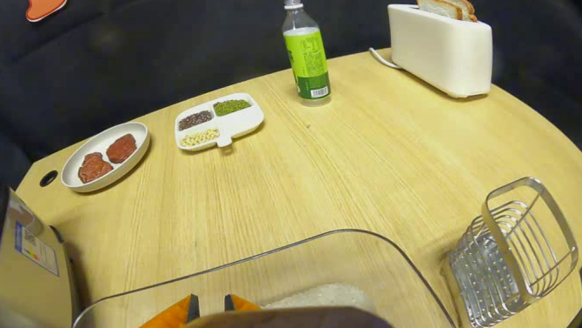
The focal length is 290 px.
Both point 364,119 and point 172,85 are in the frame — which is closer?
point 364,119

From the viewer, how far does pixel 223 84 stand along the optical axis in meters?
0.666

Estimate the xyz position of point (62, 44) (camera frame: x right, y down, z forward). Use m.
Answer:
(-0.501, -0.341, 0.436)

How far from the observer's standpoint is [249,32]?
1.937 feet

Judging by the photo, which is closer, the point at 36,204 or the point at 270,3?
the point at 36,204

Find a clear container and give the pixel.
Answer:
(414, 309)

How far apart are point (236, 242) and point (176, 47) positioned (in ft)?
1.742

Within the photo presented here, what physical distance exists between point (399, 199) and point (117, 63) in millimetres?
653

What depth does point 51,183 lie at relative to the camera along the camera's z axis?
1.458ft

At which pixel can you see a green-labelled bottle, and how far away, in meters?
[308,53], 0.406 meters

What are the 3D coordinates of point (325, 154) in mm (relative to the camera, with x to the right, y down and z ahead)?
(47, -14, 373)

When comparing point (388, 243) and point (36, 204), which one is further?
point (36, 204)

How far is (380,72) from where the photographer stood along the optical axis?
0.562 metres

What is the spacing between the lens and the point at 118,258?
270 millimetres

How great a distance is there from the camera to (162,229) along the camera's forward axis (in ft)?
0.995

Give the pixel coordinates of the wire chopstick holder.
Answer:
(511, 253)

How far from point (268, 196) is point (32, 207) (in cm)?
50.5

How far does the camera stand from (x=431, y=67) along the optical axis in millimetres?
438

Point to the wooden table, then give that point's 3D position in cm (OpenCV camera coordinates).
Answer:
(345, 163), at (7.0, -0.2, 35.2)

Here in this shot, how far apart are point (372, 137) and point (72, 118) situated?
0.726 m

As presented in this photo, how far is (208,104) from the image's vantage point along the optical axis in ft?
1.756
